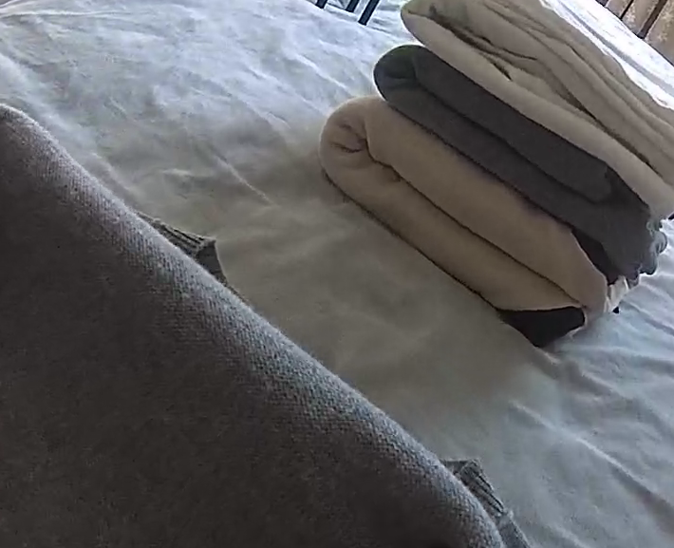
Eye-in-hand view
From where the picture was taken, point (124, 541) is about 13.6 centimetres away.
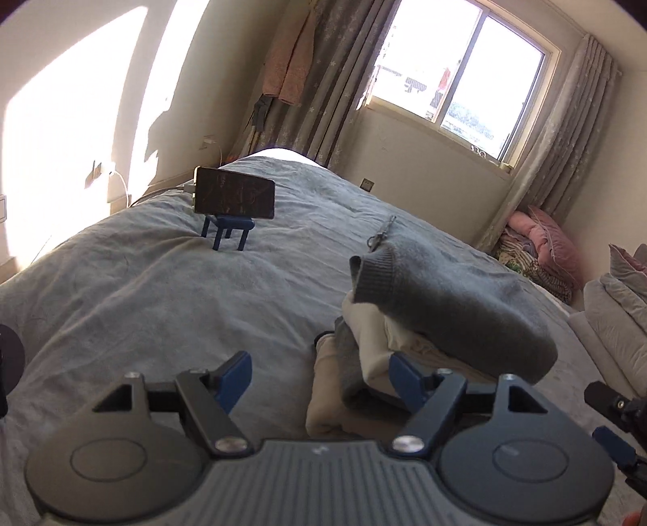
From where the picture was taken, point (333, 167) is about 202.6 centimetres away.
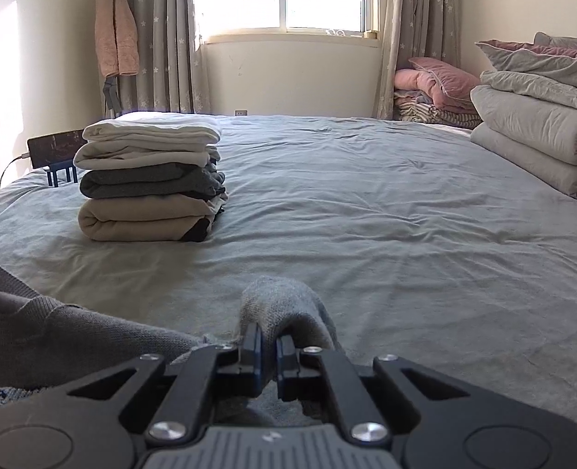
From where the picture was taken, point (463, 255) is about 41.3 centimetres away.
